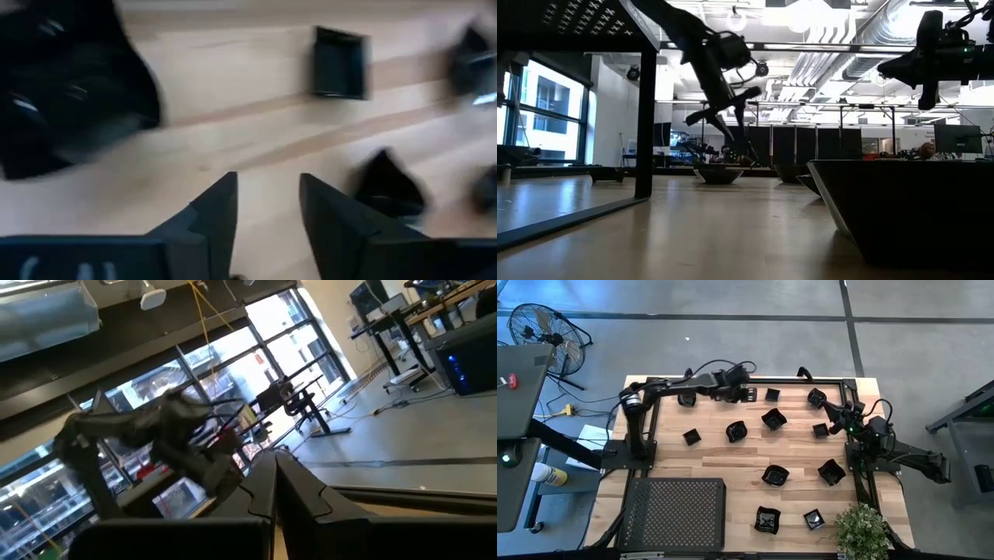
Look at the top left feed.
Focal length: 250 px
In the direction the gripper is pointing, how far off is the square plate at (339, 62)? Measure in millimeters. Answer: 137 mm
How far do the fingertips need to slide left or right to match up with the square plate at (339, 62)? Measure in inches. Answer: Right by 2.7 in
